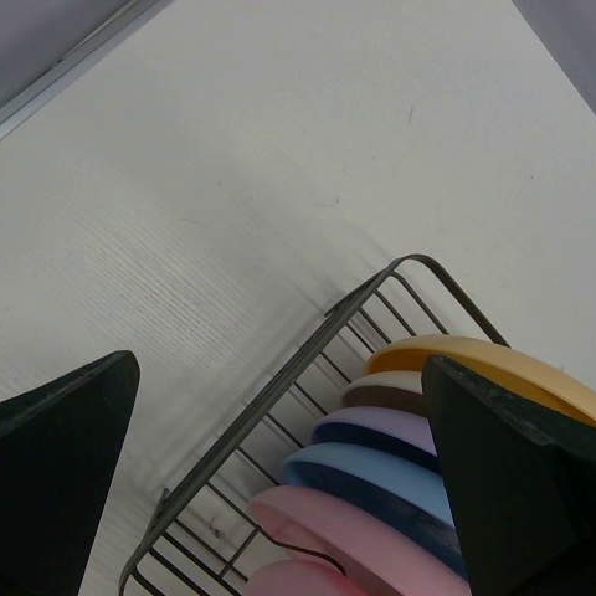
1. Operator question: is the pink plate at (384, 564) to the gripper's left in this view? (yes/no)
no
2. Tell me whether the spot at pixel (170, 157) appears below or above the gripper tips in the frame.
The spot at pixel (170, 157) appears above the gripper tips in the frame.
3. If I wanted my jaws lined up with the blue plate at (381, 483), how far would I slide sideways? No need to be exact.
4 centimetres to the right, approximately.
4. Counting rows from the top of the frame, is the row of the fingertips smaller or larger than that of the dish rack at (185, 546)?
The row number is smaller for the fingertips.
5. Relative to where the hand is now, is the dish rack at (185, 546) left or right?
left
